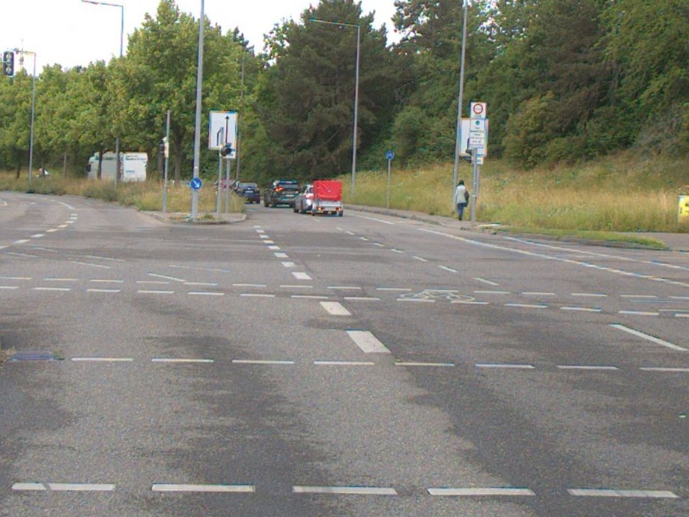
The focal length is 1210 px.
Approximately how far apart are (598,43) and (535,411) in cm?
5932

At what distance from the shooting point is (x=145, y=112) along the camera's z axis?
5928cm

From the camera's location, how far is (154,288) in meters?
16.6

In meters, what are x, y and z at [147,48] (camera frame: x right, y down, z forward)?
(-10.26, -10.43, 62.01)

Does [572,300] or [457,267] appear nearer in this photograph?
[572,300]

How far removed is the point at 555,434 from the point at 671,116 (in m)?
60.3

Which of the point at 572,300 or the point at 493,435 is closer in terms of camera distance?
the point at 493,435

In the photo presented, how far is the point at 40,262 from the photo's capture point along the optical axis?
71.1 feet

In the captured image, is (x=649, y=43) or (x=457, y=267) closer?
(x=457, y=267)

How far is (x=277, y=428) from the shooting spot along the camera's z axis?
25.0 feet

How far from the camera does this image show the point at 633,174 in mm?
59538

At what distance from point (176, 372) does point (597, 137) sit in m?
61.4

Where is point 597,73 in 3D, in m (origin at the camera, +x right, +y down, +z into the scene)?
(14.43, -10.14, 69.93)

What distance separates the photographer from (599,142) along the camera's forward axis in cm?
6925

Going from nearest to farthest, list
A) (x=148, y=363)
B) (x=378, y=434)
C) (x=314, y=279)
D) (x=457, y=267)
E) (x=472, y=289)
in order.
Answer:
(x=378, y=434), (x=148, y=363), (x=472, y=289), (x=314, y=279), (x=457, y=267)

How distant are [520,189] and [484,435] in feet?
169

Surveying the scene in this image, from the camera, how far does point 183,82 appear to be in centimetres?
6227

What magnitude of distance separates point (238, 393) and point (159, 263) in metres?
13.9

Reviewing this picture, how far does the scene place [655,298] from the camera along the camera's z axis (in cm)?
1712

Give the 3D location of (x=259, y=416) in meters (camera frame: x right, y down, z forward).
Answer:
(-0.55, 0.96, 7.78)

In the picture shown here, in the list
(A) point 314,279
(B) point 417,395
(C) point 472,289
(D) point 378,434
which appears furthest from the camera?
(A) point 314,279

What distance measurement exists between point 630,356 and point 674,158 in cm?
5521

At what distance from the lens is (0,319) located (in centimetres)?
1235
